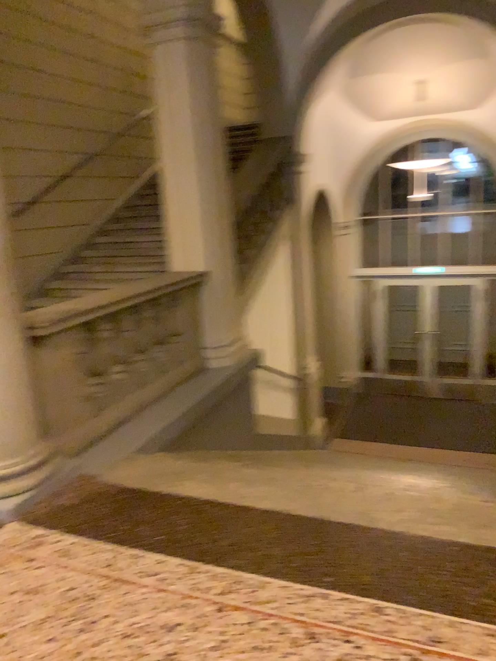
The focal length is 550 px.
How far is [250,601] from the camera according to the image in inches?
80.4

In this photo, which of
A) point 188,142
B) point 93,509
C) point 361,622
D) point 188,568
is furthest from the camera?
point 188,142

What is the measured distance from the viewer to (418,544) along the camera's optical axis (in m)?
2.30

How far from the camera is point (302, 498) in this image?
2701 mm

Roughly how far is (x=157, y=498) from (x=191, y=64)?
3.53 meters

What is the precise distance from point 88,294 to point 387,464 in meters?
2.21

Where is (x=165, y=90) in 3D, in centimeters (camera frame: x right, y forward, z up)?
(-67, 453, 192)

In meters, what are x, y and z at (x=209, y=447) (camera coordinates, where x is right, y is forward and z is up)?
(-0.29, 4.20, -0.95)

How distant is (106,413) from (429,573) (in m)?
2.39

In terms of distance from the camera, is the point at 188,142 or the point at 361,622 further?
the point at 188,142

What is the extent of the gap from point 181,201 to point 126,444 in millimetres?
2205

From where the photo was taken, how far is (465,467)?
2.99 meters

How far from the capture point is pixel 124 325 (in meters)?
4.11

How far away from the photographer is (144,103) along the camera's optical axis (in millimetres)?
4629

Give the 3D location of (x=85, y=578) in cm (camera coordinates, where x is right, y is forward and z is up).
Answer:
(-66, 223, -104)

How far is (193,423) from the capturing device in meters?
4.55

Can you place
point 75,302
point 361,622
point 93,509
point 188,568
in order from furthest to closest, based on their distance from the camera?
point 75,302 > point 93,509 > point 188,568 > point 361,622

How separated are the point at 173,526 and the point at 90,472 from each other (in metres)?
0.82

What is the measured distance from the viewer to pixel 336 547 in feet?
7.60

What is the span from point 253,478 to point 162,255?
2.52m

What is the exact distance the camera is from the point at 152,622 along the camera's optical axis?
1.97 m

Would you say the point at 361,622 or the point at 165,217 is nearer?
the point at 361,622
